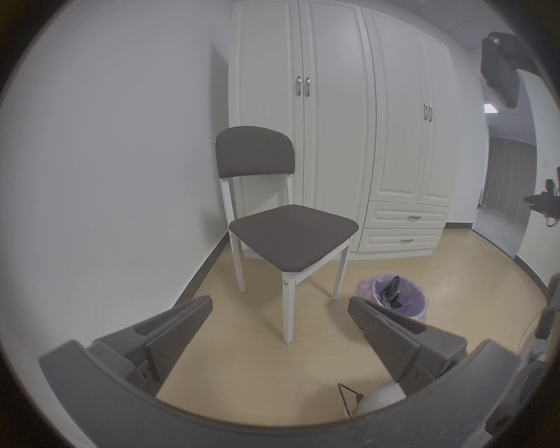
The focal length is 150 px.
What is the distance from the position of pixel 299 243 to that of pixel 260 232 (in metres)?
0.135

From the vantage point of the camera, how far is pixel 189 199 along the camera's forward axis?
0.740 meters

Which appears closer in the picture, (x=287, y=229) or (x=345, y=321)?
(x=287, y=229)

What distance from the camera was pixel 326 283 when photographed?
2.709 feet

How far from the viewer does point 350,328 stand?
551 mm

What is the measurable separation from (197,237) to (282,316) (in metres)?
0.637

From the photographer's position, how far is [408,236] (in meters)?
0.886

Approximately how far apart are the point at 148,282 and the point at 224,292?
1.358 feet

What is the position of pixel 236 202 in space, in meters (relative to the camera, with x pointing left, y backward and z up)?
(0.255, -0.878, 0.130)

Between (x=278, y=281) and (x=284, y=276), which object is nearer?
(x=284, y=276)

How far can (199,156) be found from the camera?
810 millimetres

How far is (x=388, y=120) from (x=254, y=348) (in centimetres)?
129.3

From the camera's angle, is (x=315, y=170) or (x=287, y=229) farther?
(x=315, y=170)

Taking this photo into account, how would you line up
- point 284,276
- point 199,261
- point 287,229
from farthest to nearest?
point 199,261 > point 287,229 > point 284,276

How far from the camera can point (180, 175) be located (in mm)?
654

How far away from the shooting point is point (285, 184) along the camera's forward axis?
0.773 metres

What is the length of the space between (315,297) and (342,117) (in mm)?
962

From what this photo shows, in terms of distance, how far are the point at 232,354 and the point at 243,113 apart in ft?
3.668

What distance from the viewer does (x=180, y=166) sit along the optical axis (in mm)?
648

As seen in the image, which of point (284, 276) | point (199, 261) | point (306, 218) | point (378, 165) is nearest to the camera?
point (284, 276)

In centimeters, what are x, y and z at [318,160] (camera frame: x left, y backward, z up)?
(-21.0, -75.4, 34.1)

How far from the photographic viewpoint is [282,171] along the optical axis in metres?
0.707

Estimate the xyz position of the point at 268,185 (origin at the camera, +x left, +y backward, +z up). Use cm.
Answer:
(6.2, -82.6, 21.5)
